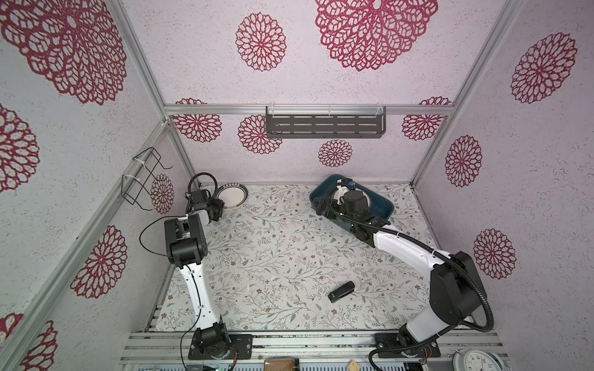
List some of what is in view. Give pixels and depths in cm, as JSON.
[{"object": "black stapler", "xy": [350, 286], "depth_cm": 84.8}]
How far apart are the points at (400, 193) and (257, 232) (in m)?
0.765
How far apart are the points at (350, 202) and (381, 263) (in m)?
0.424
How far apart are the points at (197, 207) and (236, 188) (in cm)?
32.9
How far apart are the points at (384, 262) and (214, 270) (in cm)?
69.9
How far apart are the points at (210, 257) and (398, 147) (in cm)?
101.2
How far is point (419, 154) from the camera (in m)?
1.162
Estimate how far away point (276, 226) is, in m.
1.068
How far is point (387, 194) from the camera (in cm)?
120.3
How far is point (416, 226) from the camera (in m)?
1.077
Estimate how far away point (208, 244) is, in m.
1.007
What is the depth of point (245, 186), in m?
1.225
